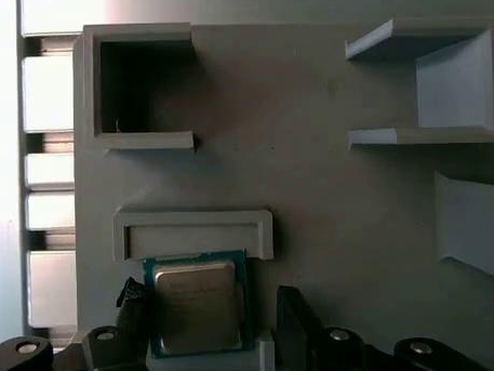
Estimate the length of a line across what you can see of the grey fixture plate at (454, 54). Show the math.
Physical span ≈ 3.8 cm
Edge pixels: (422, 19), (426, 143)
Apparent span = √((426 − 422)² + (143 − 19)²) = 124 px
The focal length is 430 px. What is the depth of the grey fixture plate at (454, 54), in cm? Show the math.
Depth = focal length × physical span / apparent span = 430 × 3.8 / 124 = 13.2 cm
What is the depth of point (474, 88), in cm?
13.4
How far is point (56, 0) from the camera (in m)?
0.176
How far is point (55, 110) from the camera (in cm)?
17.6
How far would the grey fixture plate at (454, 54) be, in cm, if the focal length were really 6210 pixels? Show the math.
Depth = focal length × physical span / apparent span = 6210 × 3.8 / 124 = 190.3 cm
